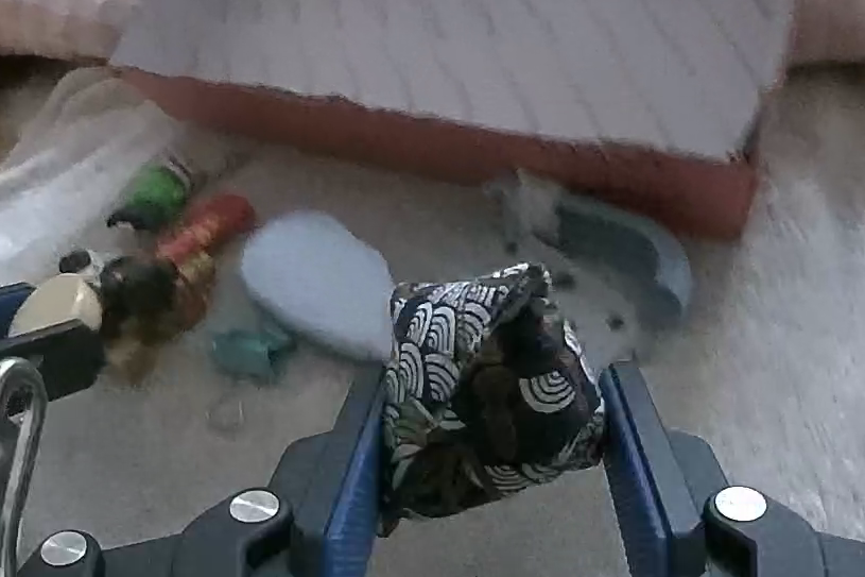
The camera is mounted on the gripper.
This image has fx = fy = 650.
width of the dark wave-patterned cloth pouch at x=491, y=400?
3.3cm.
